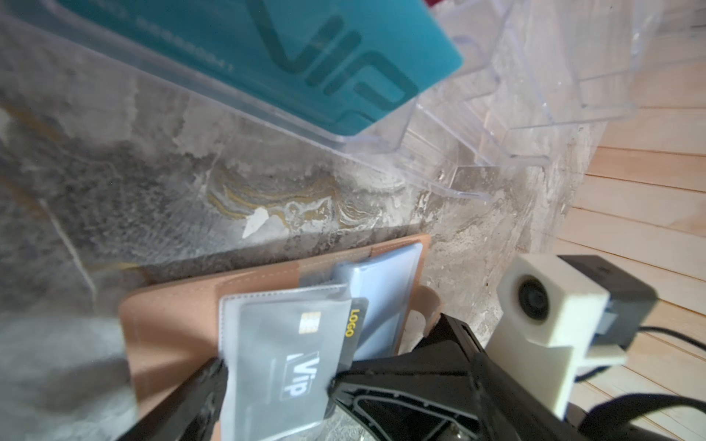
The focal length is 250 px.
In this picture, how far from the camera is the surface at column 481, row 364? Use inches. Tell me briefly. Roughly 3.4in from the viewpoint.
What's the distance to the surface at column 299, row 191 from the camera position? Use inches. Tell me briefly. The depth is 4.0in.
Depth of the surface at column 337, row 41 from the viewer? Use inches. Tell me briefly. Somewhere near 2.3in.
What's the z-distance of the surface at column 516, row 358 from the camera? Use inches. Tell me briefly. It's about 4.7in away.
